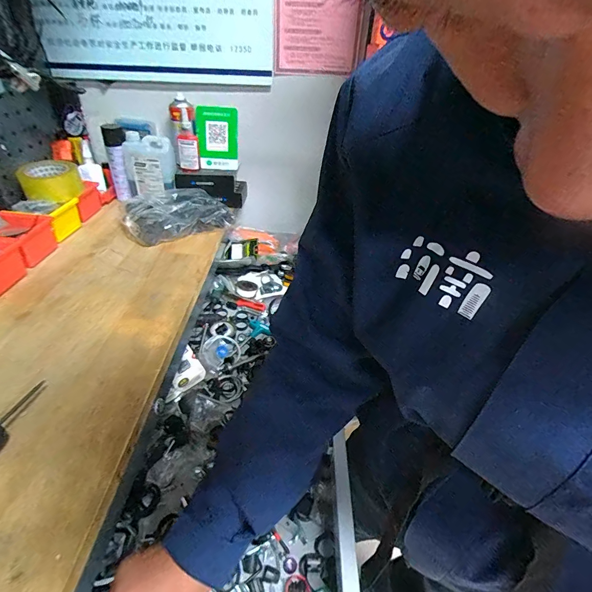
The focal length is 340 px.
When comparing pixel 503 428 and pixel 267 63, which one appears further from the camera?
pixel 267 63

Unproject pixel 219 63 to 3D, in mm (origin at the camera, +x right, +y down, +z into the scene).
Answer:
(-185, -562, 834)

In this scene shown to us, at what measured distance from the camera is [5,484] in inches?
14.83

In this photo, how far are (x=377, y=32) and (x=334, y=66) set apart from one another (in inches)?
10.63

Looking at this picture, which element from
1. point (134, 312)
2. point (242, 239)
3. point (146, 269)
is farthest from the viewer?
point (242, 239)

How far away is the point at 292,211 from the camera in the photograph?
1.068m

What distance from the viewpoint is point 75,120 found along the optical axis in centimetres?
87.7

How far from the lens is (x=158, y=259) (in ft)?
2.483

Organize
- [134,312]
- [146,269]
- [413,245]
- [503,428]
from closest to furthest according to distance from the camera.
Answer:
[503,428] → [413,245] → [134,312] → [146,269]

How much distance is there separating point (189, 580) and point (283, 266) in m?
0.749

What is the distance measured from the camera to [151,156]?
887 mm

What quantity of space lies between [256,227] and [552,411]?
0.932 metres

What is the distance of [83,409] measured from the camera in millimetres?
456

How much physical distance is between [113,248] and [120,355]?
34.3 centimetres

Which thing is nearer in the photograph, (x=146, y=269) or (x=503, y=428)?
(x=503, y=428)

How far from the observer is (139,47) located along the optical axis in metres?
0.808

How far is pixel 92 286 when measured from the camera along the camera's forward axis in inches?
25.92

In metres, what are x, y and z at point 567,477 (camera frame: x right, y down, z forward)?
(0.145, 0.097, 0.184)

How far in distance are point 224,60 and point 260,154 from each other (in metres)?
0.234

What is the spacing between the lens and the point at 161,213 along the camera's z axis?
0.808 metres

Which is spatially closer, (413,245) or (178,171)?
(413,245)

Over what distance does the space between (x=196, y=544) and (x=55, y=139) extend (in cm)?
95.6

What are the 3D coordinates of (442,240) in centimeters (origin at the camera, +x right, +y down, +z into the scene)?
(9.7, -3.7, 22.8)
